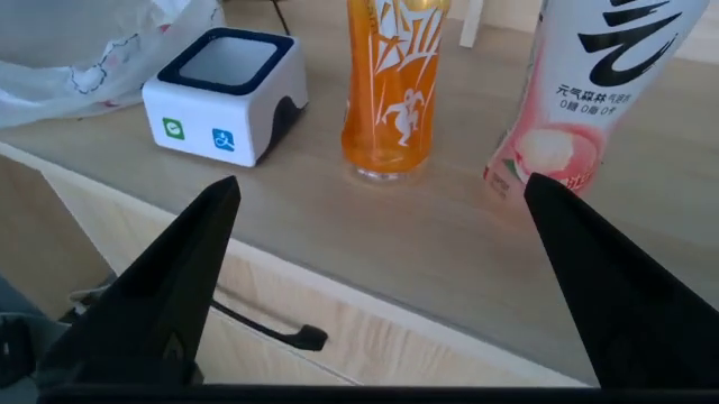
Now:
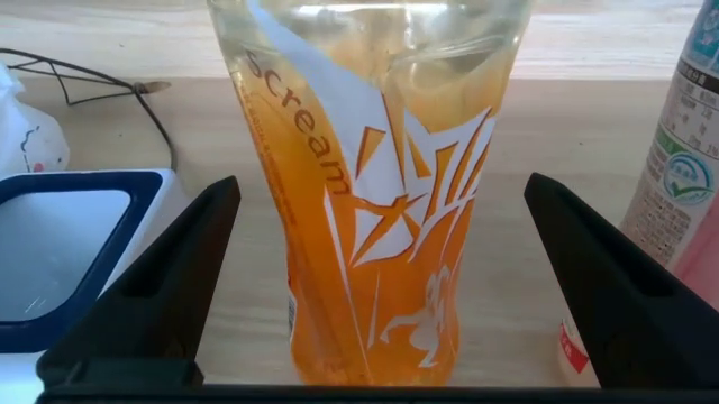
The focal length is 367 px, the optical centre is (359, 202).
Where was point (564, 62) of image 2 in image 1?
hidden
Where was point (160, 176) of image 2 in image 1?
[293, 40]
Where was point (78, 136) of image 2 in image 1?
[231, 22]
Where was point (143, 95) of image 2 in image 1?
[277, 3]
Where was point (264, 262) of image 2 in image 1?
[337, 109]
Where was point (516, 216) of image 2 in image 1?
[503, 118]
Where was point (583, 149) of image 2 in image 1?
hidden
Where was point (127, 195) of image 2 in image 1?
[275, 46]
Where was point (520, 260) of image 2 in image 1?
[490, 138]
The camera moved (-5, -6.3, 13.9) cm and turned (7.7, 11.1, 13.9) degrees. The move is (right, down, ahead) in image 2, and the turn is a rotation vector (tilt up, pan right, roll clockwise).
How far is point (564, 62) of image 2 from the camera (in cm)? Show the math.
Same point in image 1: hidden, so can't triangulate
Depth ≈ 40.7 cm
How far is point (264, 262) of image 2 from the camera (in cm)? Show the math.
Same point in image 1: (337, 109)
Lens distortion: small
With the camera's turn undone = (337, 109) rotated by (-7.7, -11.1, -13.9) degrees = (250, 174)
Disparity in y = 174 - 262 = -88 px
Pixels from centre = 174 - 202 = -28 px
Depth = (focal length * move down - pixels from centre * move ahead) / disparity = (367 * (-6.3) - (-28) * 13.9) / (-88) = (-2312.1 - (-389.2)) / (-88) = -1922.9 / (-88) = 21.9 cm
